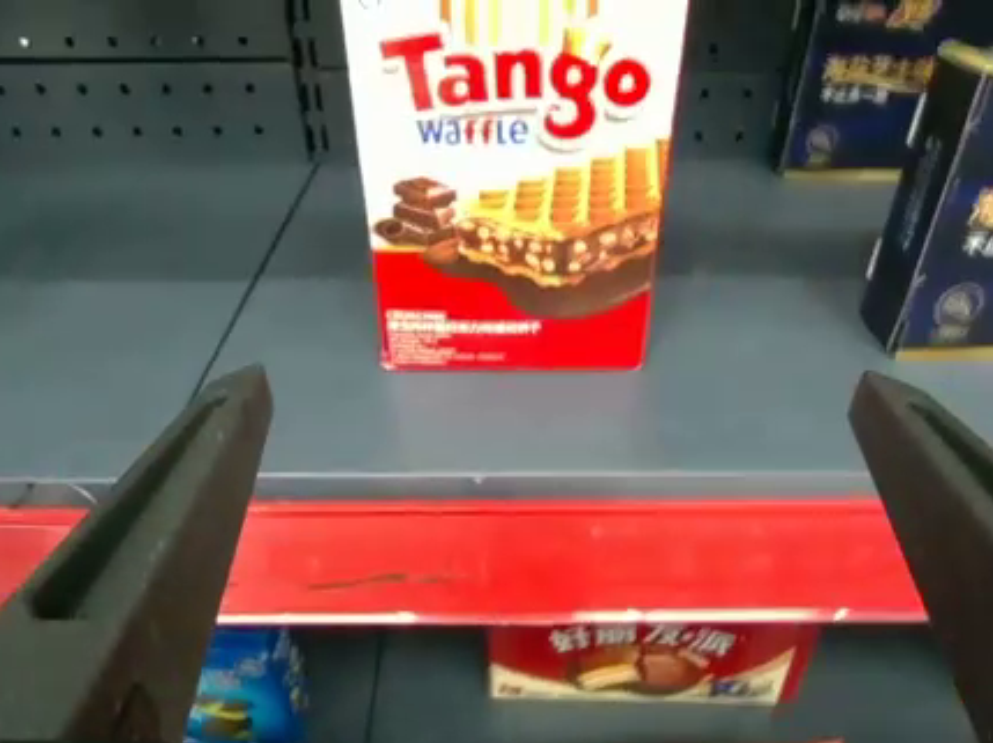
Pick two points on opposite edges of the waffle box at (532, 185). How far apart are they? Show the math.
Physical size ≈ 10.7 cm
Endpoints: (362, 185), (665, 185)
Size in the image = 665 - 362 = 303 px
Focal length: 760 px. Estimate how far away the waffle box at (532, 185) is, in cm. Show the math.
Distance = focal length × physical size / size in the image = 760 × 10.7 / 303 = 26.8 cm
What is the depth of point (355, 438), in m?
0.272
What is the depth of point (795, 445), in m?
0.268
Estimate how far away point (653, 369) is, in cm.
31.1
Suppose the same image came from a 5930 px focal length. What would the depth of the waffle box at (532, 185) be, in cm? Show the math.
Distance = focal length × physical size / size in the image = 5930 × 10.7 / 303 = 209.4 cm
